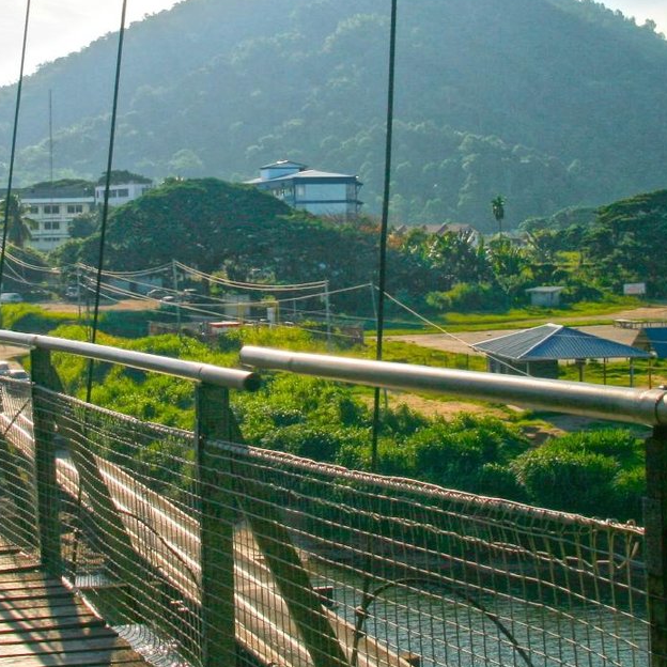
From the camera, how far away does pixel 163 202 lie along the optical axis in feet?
208

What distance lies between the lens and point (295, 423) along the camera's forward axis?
28.9 metres

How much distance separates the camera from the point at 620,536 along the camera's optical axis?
1717 mm

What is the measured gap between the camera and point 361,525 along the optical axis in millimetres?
2443

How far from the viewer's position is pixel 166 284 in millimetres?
61937

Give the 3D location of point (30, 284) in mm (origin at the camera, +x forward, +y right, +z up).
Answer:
(57759, -14273, 2270)

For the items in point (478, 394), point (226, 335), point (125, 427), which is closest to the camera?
point (478, 394)

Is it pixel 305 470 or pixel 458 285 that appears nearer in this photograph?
pixel 305 470

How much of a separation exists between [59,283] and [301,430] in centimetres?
3690

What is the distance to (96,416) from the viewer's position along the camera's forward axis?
3.74 m

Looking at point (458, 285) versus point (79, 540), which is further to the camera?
point (458, 285)

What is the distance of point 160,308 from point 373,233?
13.9 metres

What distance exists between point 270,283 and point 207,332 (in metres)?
14.3

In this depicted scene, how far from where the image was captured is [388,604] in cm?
247

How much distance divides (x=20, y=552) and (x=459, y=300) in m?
55.6

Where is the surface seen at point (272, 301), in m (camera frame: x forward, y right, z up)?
(48.60, -2.41, 1.24)

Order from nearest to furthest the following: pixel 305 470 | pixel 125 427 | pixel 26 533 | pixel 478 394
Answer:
pixel 478 394
pixel 305 470
pixel 125 427
pixel 26 533

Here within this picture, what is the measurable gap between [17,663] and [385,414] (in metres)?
26.6

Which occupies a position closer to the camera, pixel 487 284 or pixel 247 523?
pixel 247 523

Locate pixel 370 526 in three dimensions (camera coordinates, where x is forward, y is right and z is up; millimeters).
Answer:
(2437, 69, -370)

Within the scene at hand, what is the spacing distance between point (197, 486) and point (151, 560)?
0.55 m

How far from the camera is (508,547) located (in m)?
1.80

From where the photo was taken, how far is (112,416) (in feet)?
11.8
